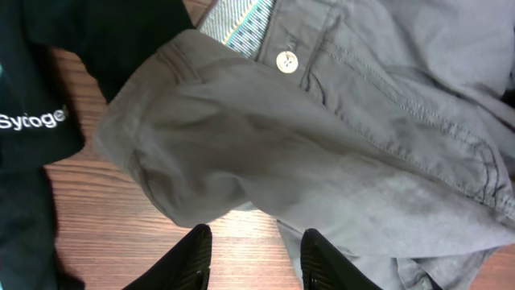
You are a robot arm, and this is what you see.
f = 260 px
How far does the pale button lie from the point of view of this shot? Reply in plain English.
The pale button lies at roughly 196 millimeters from the camera.
gripper has to go right for the pale button? Yes or no?
yes
In the gripper's frame of reference, is the pale button up or down from the jaws' axis, and how much? Reply in plain English.
Looking through the wrist camera, the vertical separation between the gripper's forward line and the pale button is 44 millimeters up.
